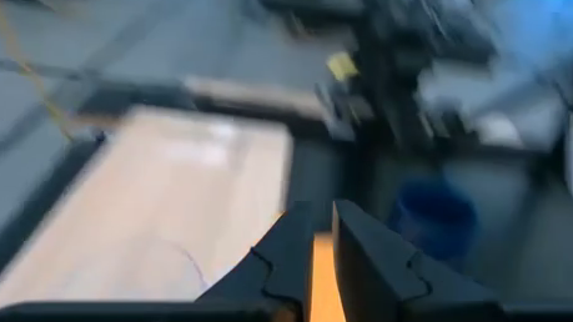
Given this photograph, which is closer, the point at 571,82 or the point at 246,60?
the point at 571,82

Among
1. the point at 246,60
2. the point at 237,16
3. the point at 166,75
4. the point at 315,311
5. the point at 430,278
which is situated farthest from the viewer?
the point at 237,16

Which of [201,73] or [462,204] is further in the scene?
[201,73]

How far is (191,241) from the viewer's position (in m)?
0.35

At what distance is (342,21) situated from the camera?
112.0 cm

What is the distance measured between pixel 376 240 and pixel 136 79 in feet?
9.05

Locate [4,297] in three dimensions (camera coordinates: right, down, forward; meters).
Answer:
(-0.200, 0.097, 0.287)

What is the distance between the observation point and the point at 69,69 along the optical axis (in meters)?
2.61

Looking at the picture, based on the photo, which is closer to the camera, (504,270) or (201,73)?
(504,270)

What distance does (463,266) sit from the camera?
0.56 m

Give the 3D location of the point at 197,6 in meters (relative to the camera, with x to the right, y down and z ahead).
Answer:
(-0.880, -1.528, 3.952)

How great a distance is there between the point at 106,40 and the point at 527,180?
311.2 cm

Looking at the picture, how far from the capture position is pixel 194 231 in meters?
0.36

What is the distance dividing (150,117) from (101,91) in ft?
7.15

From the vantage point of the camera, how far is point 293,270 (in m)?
0.07

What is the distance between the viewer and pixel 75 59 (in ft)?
9.00

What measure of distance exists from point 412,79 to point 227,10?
3.71 m

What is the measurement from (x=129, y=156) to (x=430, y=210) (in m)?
0.41

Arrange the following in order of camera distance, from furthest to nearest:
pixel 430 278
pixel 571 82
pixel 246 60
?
pixel 246 60 > pixel 571 82 > pixel 430 278

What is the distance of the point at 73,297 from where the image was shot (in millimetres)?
292

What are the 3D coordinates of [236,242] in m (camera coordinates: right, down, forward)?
(-0.044, 0.071, 0.354)

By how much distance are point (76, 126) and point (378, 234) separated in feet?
7.56

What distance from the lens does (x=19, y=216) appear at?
2.879ft
